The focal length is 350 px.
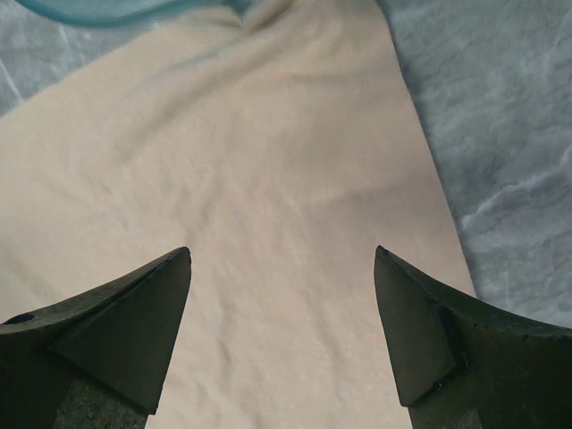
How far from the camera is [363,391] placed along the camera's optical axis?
23.0cm

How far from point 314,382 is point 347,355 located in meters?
0.04

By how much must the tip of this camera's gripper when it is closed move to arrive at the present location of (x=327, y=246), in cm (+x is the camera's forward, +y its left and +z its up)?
(6.4, -2.6, -0.2)

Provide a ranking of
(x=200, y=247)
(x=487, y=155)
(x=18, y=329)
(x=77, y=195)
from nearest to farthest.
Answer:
(x=18, y=329) → (x=487, y=155) → (x=200, y=247) → (x=77, y=195)

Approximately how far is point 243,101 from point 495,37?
133 mm

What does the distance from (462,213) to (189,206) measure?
0.17 m

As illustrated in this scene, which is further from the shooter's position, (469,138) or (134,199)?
(134,199)

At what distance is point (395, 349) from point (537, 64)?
0.14m

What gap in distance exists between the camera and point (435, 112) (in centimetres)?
17.8

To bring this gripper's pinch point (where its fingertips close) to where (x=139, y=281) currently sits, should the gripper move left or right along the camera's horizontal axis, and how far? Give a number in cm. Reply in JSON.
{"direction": "left", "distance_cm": 4.0}

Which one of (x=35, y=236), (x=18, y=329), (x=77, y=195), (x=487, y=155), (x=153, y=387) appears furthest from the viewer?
(x=35, y=236)

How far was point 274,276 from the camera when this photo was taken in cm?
22.9

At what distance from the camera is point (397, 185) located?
0.19 meters

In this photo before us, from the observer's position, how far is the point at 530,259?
0.18 m

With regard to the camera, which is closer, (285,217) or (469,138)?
(469,138)

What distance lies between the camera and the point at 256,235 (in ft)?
0.74

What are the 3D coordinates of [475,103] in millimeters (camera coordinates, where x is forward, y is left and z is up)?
(171, -90, 54)

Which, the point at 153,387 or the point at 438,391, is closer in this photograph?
the point at 438,391

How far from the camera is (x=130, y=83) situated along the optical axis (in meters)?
0.23

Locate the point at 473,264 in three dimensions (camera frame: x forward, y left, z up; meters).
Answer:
(0.190, -0.098, -0.028)

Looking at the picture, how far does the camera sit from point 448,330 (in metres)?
0.08

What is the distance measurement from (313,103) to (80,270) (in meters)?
0.23

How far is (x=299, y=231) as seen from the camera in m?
0.22

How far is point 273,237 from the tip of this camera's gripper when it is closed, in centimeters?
7.4

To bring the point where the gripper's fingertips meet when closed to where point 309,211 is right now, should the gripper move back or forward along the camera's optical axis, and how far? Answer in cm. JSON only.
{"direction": "forward", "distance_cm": 6.2}

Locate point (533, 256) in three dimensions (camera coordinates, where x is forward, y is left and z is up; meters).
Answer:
(0.180, -0.124, -0.022)
